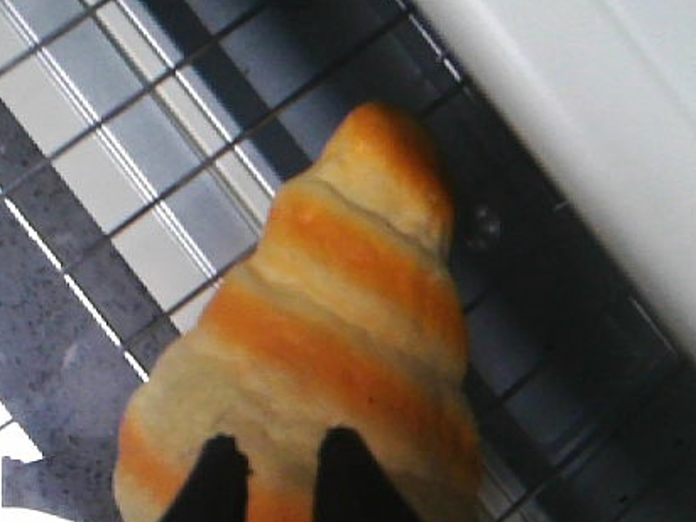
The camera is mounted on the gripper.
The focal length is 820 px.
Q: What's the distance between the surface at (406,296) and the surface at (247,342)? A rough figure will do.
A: 0.03 m
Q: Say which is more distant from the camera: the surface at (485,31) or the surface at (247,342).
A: The surface at (247,342)
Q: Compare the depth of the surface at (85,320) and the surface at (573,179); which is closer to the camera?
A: The surface at (573,179)
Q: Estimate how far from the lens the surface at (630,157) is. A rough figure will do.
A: 0.09 m
